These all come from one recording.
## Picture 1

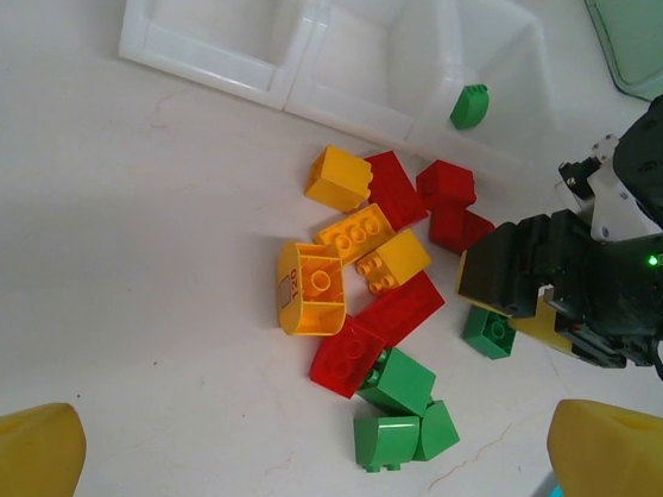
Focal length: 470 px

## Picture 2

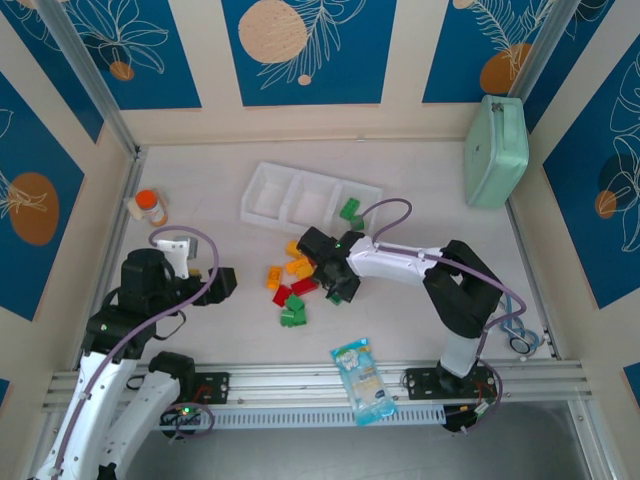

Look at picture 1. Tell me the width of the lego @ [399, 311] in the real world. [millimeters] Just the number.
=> 32
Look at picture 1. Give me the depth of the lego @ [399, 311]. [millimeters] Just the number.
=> 338
